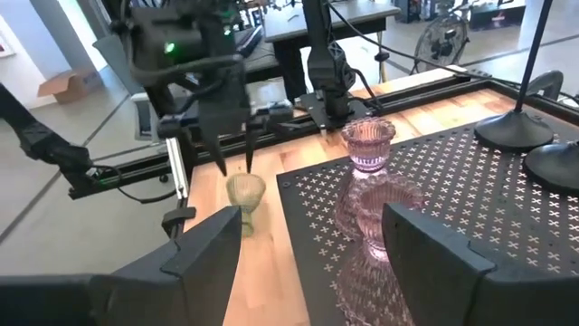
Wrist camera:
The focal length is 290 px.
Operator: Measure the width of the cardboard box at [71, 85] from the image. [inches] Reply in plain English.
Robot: The cardboard box at [71, 85] has a width of 19 inches.
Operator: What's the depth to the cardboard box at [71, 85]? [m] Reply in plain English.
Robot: The range from the camera to the cardboard box at [71, 85] is 4.42 metres.
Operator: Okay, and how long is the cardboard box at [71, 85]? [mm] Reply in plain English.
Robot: The overall length of the cardboard box at [71, 85] works out to 785 millimetres.
